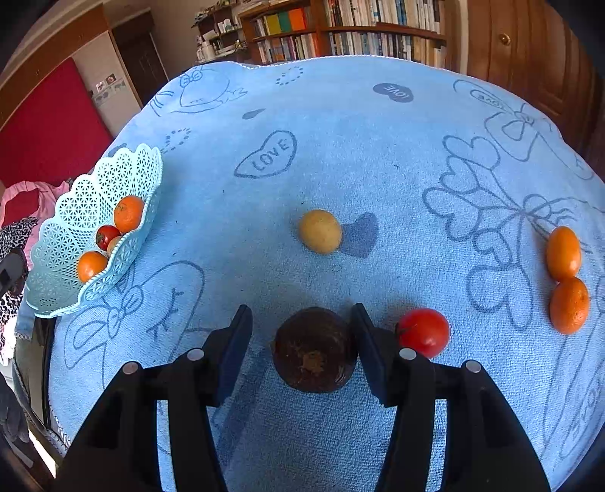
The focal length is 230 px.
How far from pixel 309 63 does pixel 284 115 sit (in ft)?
0.778

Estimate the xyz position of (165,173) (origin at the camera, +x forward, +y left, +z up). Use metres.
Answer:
(0.245, 0.170, 0.095)

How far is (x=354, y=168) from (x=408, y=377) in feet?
0.551

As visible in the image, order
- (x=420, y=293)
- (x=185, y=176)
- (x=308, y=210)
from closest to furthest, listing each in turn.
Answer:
(x=420, y=293) → (x=308, y=210) → (x=185, y=176)

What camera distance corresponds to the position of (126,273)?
0.171 m

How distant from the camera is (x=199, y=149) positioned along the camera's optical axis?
0.260 m

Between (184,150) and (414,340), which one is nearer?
(414,340)

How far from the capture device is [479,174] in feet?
0.527

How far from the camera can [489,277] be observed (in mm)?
114

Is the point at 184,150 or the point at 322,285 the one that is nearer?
the point at 322,285

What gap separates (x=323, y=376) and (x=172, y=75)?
5.599 metres

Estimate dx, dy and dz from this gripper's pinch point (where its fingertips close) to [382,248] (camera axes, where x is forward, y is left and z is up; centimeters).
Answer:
(1.3, -5.2, 3.7)

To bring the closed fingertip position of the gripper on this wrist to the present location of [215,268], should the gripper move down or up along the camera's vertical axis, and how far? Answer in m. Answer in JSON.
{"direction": "up", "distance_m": 0.023}

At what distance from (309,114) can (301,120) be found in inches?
0.79

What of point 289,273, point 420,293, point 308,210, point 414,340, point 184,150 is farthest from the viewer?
point 184,150

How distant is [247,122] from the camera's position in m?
0.273

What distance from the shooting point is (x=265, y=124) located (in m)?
0.258

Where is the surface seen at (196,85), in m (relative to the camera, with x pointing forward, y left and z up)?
(0.328, 0.196, 0.312)

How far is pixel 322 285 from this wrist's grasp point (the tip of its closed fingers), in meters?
0.021

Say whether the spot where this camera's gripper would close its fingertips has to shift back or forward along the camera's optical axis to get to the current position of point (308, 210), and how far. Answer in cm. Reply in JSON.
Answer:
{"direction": "forward", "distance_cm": 4.2}

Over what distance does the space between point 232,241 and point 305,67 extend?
0.408 m

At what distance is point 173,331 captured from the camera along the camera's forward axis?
0.133 m

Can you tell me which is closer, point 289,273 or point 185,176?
point 289,273

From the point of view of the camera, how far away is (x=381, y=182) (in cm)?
17.5

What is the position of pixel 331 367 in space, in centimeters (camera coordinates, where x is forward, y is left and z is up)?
(9.1, -1.4, -5.1)

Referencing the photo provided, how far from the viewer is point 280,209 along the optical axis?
0.176m

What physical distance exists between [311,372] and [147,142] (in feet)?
1.229
